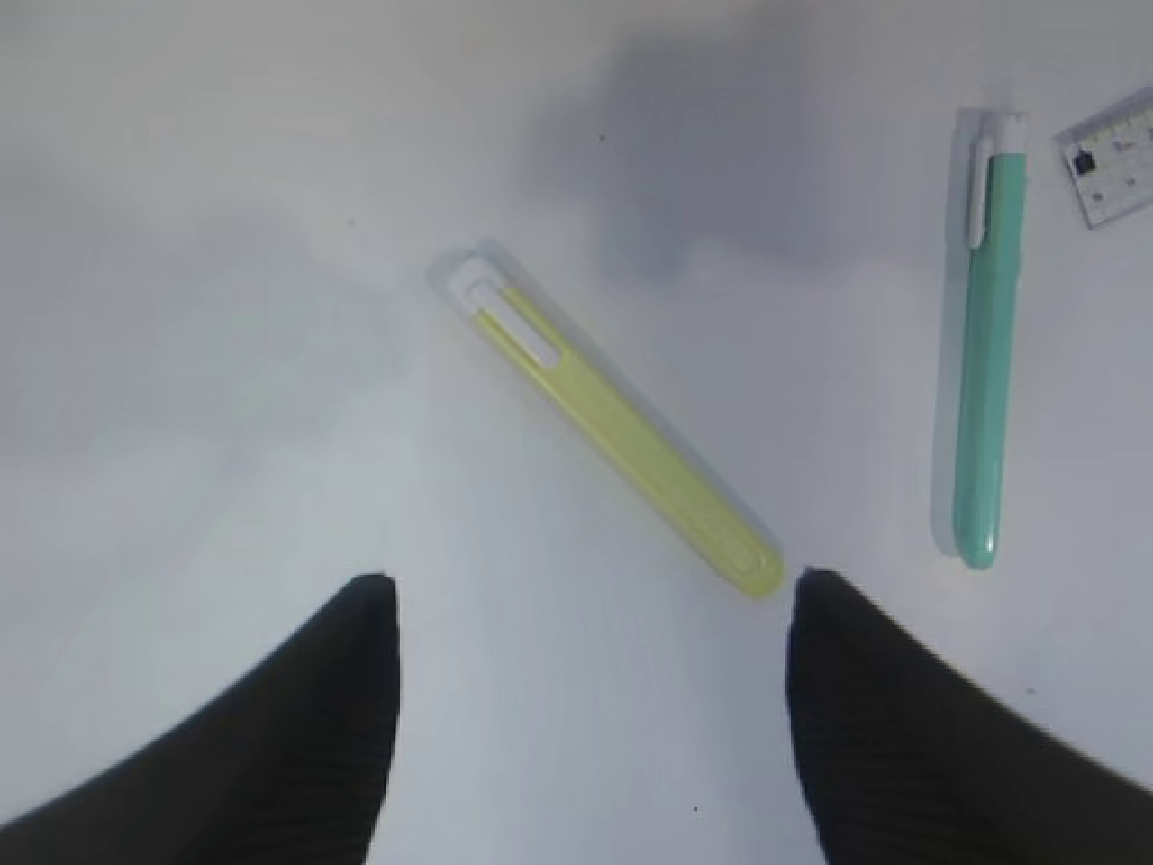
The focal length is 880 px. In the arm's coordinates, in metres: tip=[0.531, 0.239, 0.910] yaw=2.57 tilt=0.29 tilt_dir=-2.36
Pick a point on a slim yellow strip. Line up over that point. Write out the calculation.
Slim yellow strip: pixel (613, 433)
Going straight down, the gripper lands at: (558, 473)
Gap right in the image ≈ 0.015 m
Gap up in the image ≈ 0.012 m
Image right, in the arm's axes = (cos(yaw), sin(yaw)) = (cos(2.57), sin(2.57)) = (-0.841, 0.541)
Image up, in the arm's axes = (-sin(yaw), cos(yaw)) = (-0.541, -0.841)
Move = gap right × image right + gap up × image up = 0.015 × (-0.841, 0.541) + 0.012 × (-0.541, -0.841) = (-0.019, -0.002) m
Target = tip + move = (0.531, 0.239) + (-0.019, -0.002) = (0.512, 0.237) m
Length of the move = √((-0.019)² + (-0.002)²) = 0.019 m
Lined up to begin with (within 0.02 m)? 0.019 < 0.02, so yes
